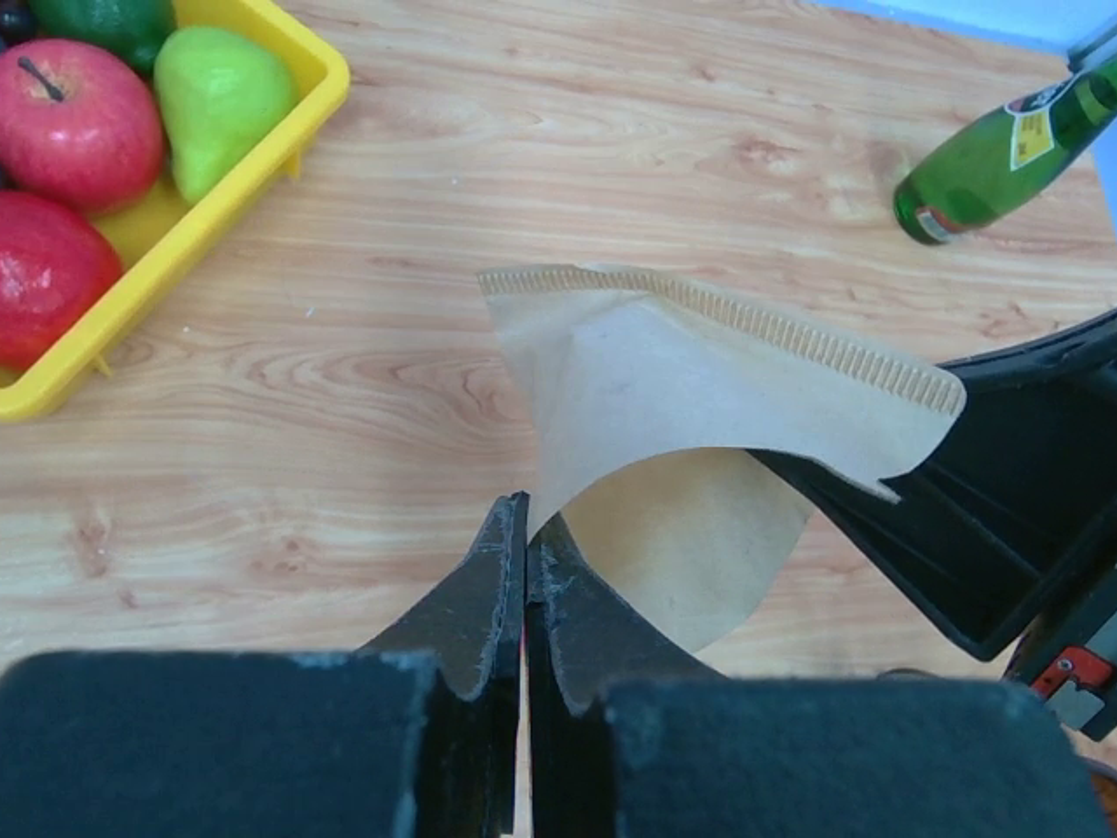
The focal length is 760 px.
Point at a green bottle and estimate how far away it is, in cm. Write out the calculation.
Location: (1014, 149)
Edges: (1025, 96), (1068, 167)
Apparent size = sqrt((1068 - 1025)**2 + (167 - 96)**2) = 83 px
Actual size ~ 5.3 cm
Depth = focal length * actual size / apparent size = 760 * 5.3 / 83 = 48.5 cm
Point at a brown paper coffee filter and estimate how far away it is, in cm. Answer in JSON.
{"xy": [674, 374], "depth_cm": 15.1}
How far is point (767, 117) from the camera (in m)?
0.563
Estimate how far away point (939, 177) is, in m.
0.533
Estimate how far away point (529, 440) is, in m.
0.439
